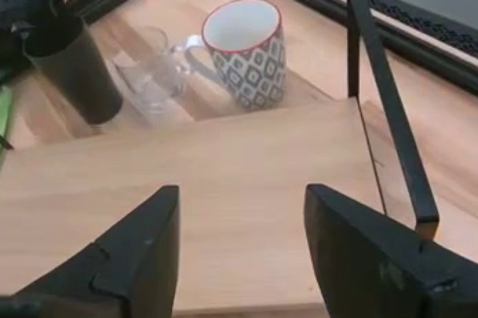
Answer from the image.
Spin the picture a full turn in its own plane. Which side of the handle is the black cup on then, right or left?
A. right B. left
B
Does a tool sliding straight from the white mug to the black cup move toward the image's left edge?
A. yes B. no
A
